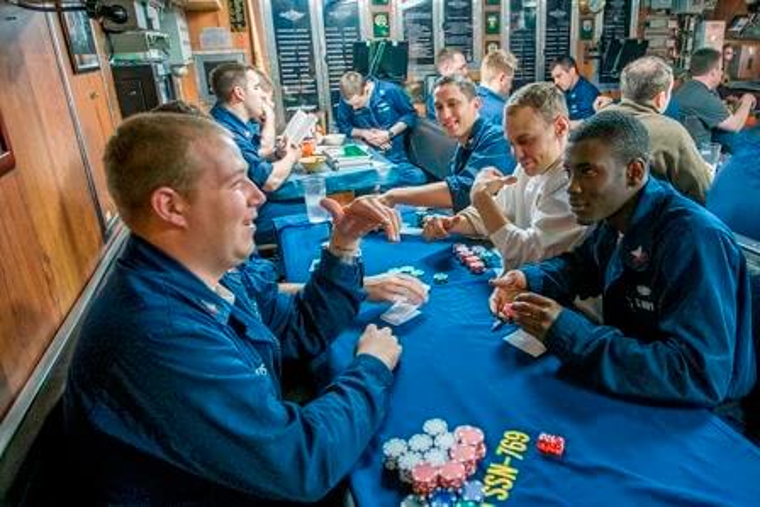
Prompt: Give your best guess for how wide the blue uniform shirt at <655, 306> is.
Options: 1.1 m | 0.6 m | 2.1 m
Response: 0.6 m

